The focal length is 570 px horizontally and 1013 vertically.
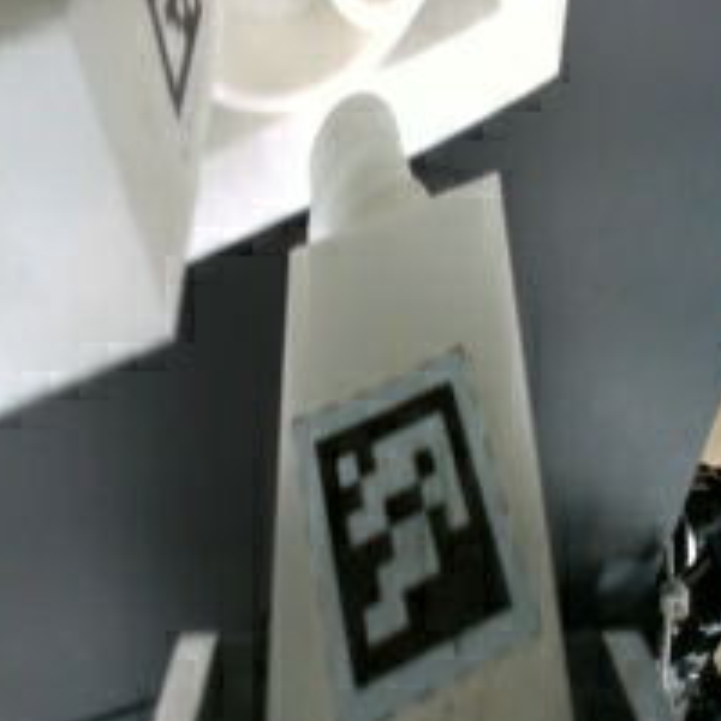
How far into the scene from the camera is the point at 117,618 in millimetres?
317

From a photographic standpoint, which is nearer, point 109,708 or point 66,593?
point 66,593

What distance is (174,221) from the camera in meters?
0.099

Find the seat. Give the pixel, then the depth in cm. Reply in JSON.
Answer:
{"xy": [470, 77], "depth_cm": 16.8}

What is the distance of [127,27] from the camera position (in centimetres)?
8.7

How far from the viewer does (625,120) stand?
0.232 m

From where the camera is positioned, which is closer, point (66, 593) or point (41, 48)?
point (41, 48)

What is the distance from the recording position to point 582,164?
238 millimetres

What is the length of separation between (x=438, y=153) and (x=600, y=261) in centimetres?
10.1

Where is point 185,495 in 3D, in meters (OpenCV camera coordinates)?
(-0.086, 0.037, 0.281)

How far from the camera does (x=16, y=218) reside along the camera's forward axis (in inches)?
3.15

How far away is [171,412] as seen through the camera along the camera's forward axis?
0.827 feet

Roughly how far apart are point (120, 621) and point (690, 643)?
458 mm

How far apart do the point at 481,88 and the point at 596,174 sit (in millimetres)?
97

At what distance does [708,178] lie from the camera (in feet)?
0.857

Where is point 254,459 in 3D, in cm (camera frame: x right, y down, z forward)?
(-5.2, 2.7, 28.0)

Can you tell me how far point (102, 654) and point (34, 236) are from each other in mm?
289
